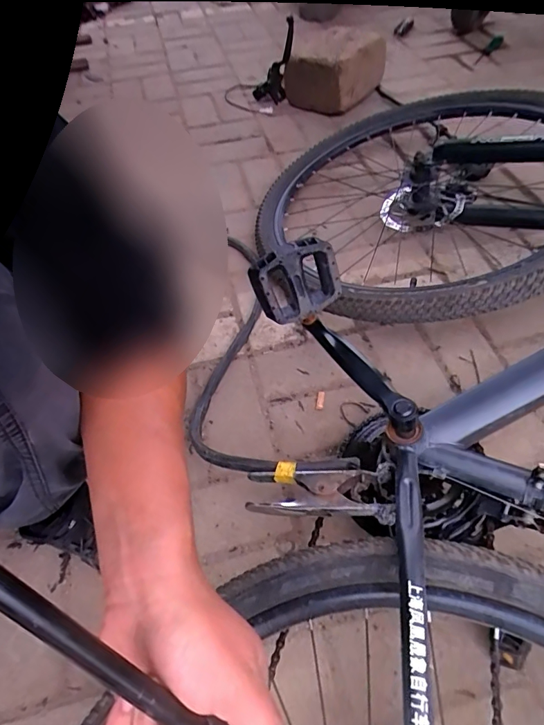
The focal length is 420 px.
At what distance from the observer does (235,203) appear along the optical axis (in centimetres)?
89.6

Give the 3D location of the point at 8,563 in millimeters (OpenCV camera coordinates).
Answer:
(-331, 252, 527)

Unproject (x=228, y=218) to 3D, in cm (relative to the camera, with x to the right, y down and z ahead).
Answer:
(-9.2, -30.3, 88.2)

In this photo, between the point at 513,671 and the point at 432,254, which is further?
the point at 432,254

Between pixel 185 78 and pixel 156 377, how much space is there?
114.2 cm

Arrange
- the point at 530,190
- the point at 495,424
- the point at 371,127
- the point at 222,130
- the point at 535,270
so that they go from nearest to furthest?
the point at 495,424, the point at 535,270, the point at 530,190, the point at 371,127, the point at 222,130

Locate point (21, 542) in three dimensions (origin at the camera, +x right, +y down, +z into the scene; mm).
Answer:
(-325, 232, 543)

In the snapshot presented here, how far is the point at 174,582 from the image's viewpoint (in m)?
0.222

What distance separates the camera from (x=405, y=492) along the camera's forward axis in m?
0.395

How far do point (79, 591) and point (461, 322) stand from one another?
0.674m

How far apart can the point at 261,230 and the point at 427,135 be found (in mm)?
391

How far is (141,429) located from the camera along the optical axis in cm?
28.4

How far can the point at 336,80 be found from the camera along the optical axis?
87.0 cm

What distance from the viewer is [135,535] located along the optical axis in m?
0.240

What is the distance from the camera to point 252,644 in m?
0.222

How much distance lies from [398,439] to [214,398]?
305 millimetres

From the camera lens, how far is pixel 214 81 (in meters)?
1.107

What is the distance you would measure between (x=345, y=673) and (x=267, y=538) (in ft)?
0.535

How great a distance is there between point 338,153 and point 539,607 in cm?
80.4

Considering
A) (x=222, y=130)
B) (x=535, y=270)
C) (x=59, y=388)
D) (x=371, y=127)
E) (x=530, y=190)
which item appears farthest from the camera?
(x=222, y=130)

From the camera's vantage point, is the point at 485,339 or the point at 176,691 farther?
the point at 485,339

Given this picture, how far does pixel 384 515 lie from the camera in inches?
16.16
